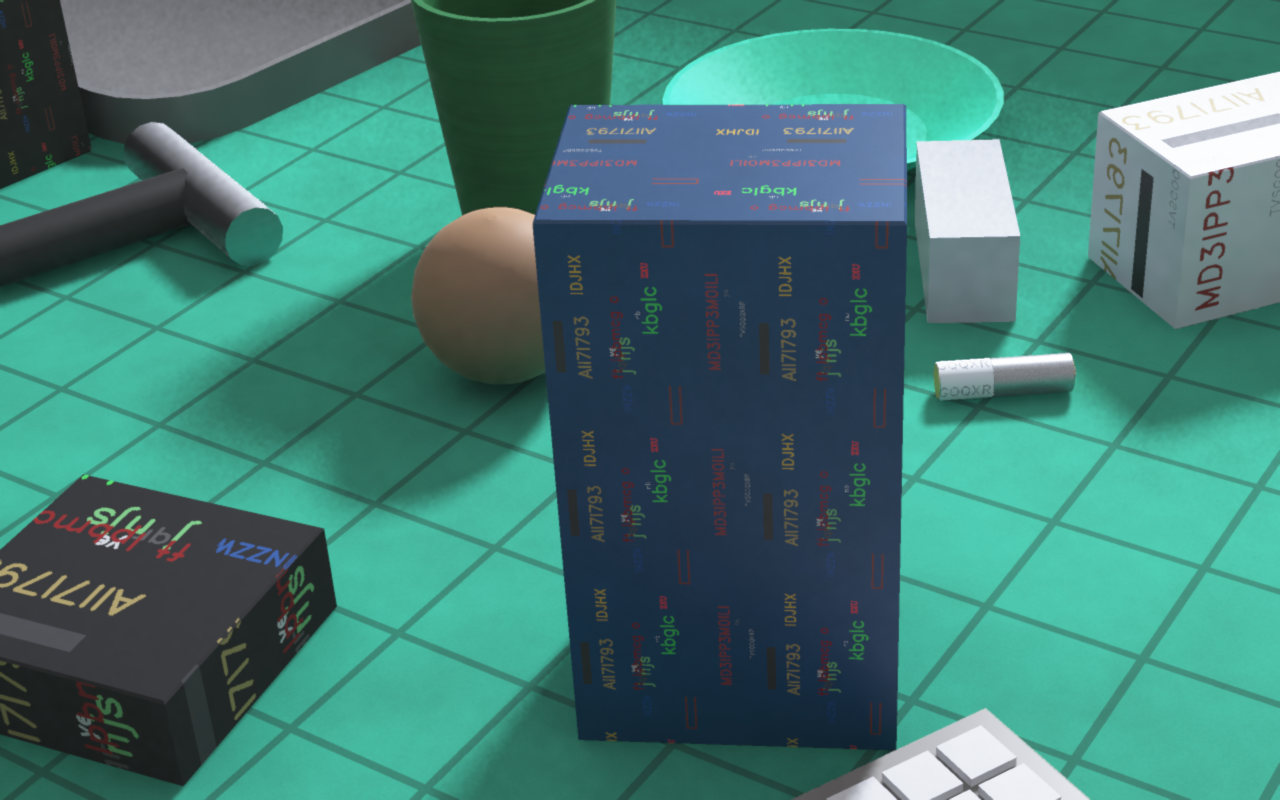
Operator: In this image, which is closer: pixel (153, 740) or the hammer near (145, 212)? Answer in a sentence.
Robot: Pixel (153, 740) is closer to the camera.
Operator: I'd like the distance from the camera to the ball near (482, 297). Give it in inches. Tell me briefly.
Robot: Close to 29.7 in.
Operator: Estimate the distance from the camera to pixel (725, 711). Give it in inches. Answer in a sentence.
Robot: That's 24.1 in.
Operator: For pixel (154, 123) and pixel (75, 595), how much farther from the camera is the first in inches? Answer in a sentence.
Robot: Pixel (154, 123) is 12.2 in farther back.
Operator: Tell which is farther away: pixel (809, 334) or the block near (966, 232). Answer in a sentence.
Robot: The block near (966, 232) is further.
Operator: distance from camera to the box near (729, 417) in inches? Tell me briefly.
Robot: 21.9 in.
